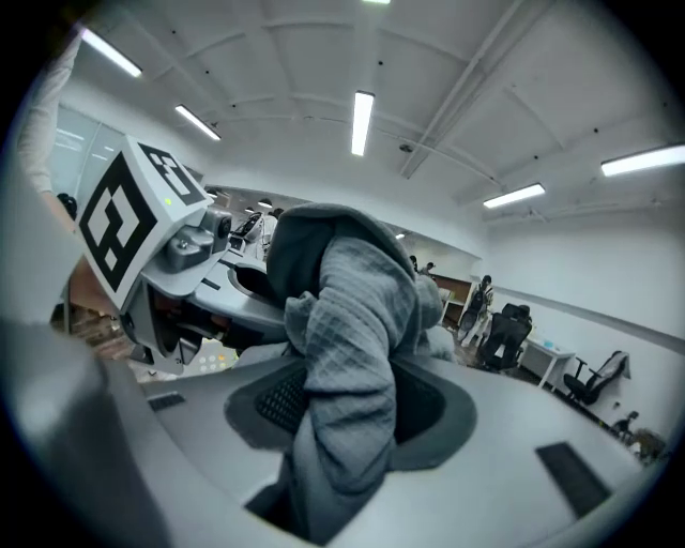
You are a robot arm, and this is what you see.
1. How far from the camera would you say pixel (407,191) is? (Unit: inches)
It's roughly 145.5 in from the lens.
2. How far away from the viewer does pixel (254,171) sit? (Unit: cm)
349.6 cm.
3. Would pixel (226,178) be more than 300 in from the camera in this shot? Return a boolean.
false
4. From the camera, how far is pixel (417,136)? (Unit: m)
The camera is 2.315 m from pixel (417,136).
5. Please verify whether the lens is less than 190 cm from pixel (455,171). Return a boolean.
false
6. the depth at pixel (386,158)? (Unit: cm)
It's about 331.3 cm away.
